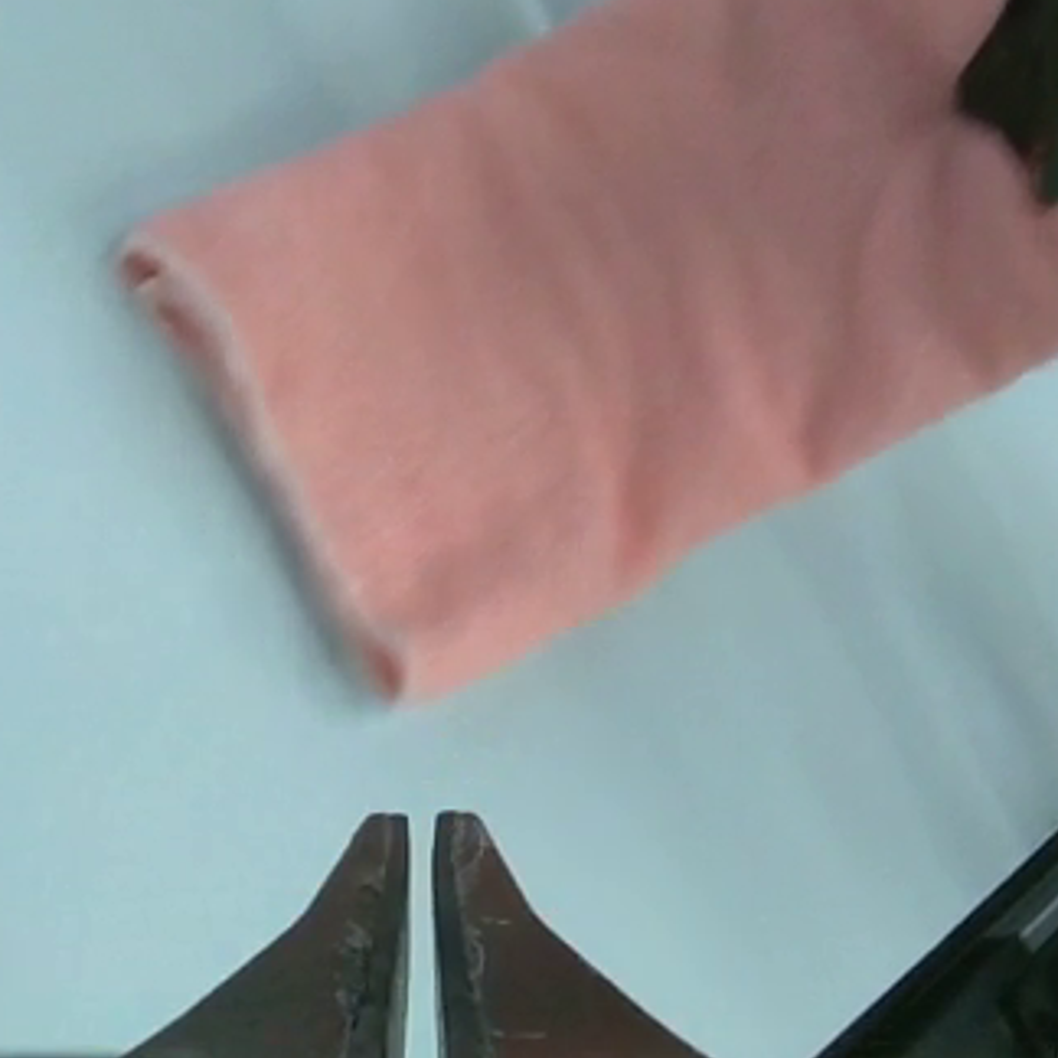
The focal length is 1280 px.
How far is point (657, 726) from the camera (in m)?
0.462
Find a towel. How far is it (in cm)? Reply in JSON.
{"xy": [592, 305], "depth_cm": 45.3}
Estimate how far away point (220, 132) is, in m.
0.437
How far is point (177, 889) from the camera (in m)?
0.355
